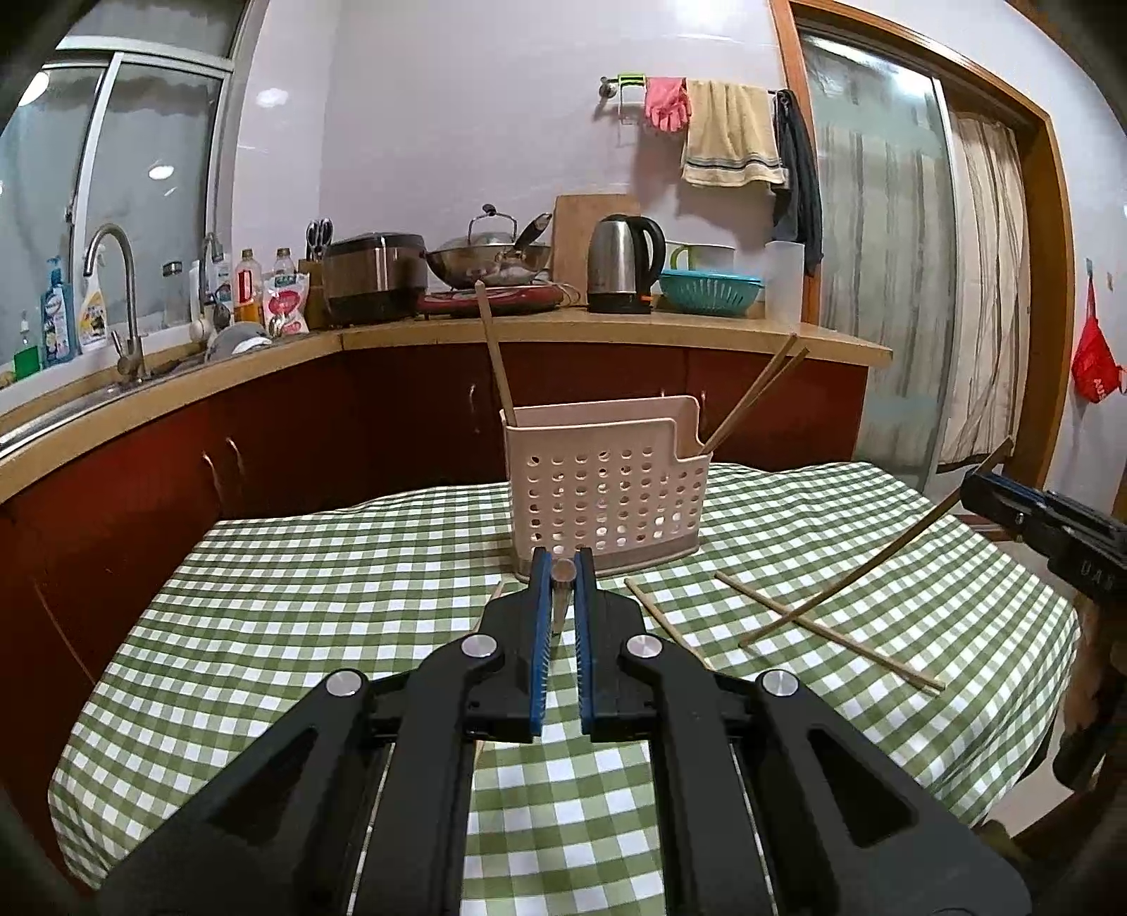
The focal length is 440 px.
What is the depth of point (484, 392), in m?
0.825
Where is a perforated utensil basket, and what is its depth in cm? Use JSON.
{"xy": [608, 478], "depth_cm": 35.1}
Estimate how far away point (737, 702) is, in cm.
6.5
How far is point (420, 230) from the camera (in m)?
1.255
